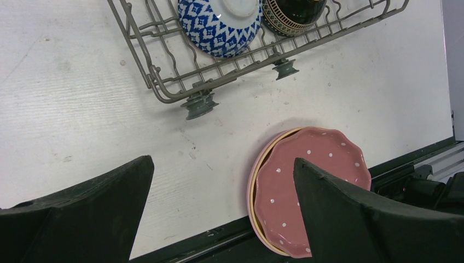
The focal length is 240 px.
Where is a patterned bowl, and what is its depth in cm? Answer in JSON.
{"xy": [221, 22], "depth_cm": 27.8}
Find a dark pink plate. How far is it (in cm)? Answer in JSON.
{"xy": [318, 144], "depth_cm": 36.2}
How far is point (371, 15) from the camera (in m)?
0.471
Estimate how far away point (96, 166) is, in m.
0.275
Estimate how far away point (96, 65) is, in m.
0.274
